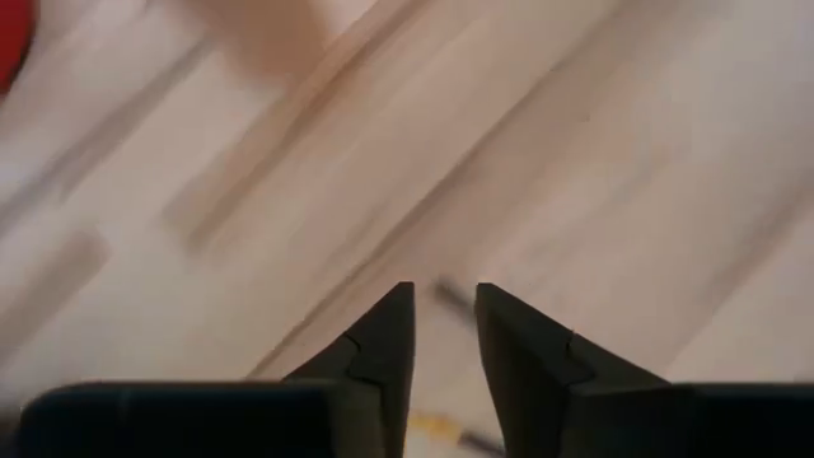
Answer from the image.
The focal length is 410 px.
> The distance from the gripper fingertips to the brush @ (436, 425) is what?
About 0.111 m.
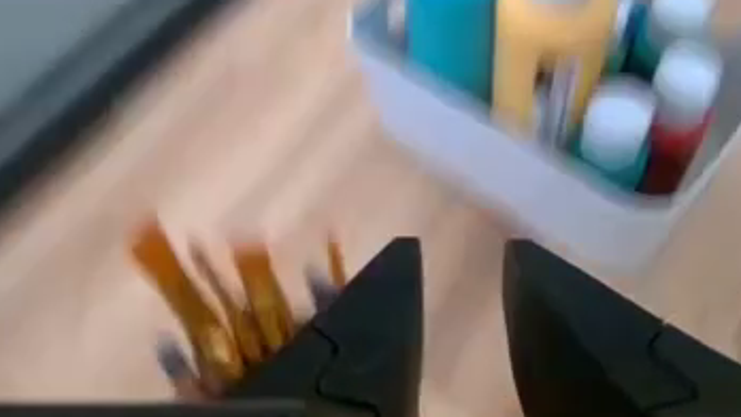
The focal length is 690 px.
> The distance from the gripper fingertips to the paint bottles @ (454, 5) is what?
About 0.204 m.
